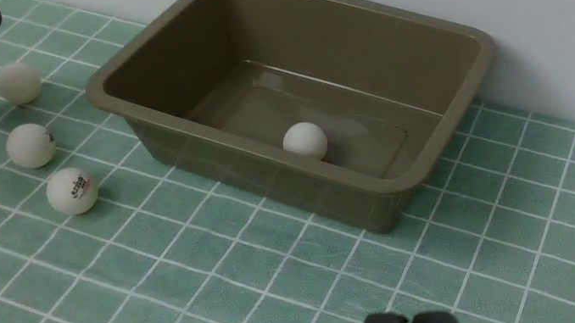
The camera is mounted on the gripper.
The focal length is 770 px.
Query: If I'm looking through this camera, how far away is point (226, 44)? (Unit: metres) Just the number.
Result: 0.816
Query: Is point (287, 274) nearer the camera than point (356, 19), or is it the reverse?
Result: point (287, 274)
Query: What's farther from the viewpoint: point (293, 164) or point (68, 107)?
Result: point (68, 107)
